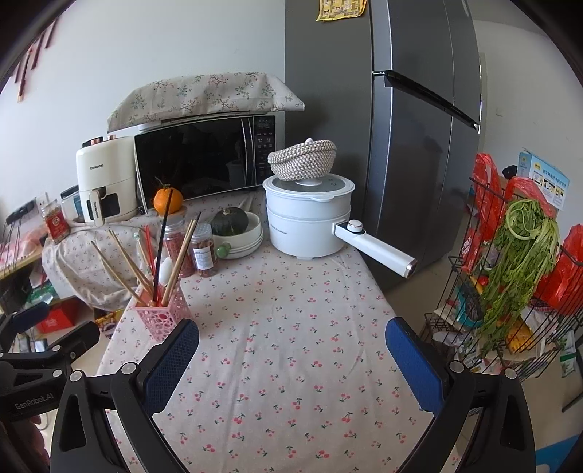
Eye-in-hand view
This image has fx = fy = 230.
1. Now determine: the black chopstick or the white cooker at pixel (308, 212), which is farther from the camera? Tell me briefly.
The white cooker is the farther one.
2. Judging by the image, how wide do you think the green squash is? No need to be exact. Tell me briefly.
10 centimeters wide.
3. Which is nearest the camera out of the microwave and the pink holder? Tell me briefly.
The pink holder is in front.
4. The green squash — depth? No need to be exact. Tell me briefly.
It's about 55 centimeters away.
